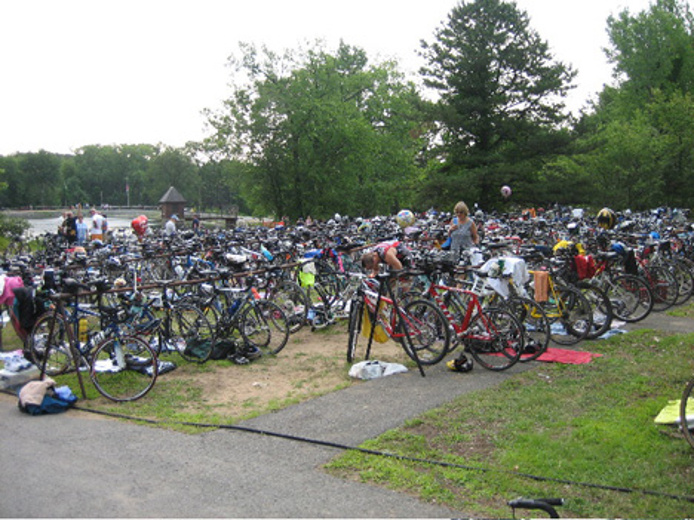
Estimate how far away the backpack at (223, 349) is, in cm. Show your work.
Opposite edges: (212, 351), (235, 351)
Real span ≈ 28.4 cm
Span in pixels = 235 − 212 = 23 px
Focal length ≈ 620 px
Depth = focal length × real span / span in pixels = 620 × 28.4 / 23 = 765.6 cm
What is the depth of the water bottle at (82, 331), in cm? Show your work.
Opposite edges: (83, 317), (83, 341)
Real span ≈ 25.6 cm
Span in pixels = 341 − 317 = 24 px
Depth = focal length × real span / span in pixels = 620 × 25.6 / 24 = 661.3 cm
